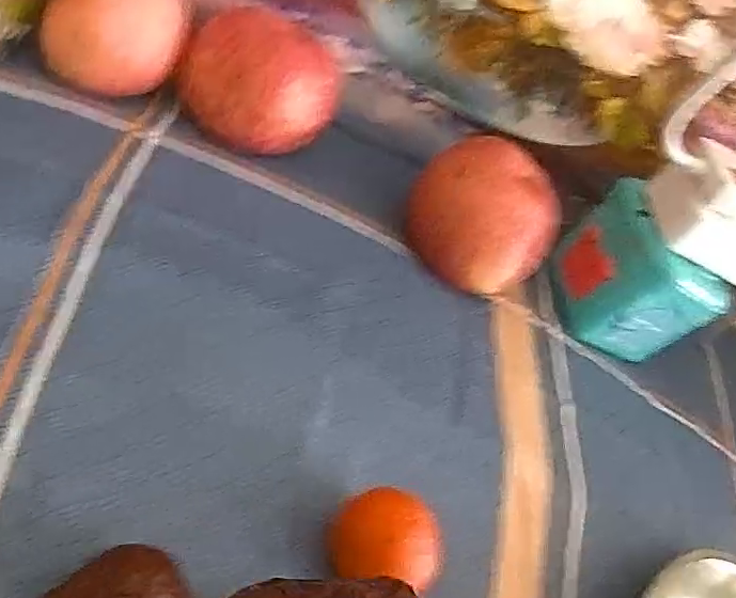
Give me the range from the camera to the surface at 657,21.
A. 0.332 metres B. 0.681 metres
A. 0.332 metres
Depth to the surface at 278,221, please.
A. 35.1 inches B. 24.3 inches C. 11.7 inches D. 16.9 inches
C. 11.7 inches
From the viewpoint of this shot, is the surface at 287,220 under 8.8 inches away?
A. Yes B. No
B. No
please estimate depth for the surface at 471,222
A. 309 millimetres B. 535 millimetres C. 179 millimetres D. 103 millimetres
A. 309 millimetres
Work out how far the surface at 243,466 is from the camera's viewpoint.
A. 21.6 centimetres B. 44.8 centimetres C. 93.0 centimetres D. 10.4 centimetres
A. 21.6 centimetres
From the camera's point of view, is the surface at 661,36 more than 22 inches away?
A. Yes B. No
B. No
